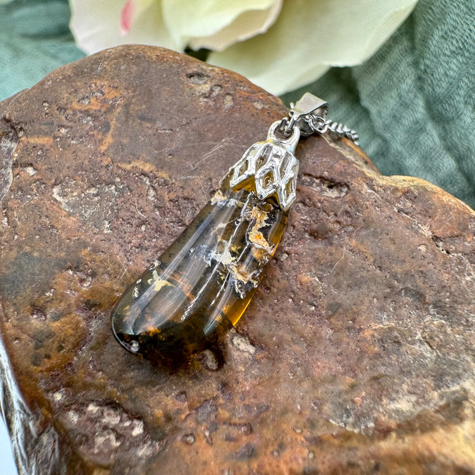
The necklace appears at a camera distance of 9.0 cm.
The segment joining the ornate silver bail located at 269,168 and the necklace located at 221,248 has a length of 1.3 cm.
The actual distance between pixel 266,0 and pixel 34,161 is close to 4.4 cm.
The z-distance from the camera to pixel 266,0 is 10.6 cm.
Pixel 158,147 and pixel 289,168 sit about 1.9 cm from each other.
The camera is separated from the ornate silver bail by 9.2 cm.
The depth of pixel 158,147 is 9.7 cm.
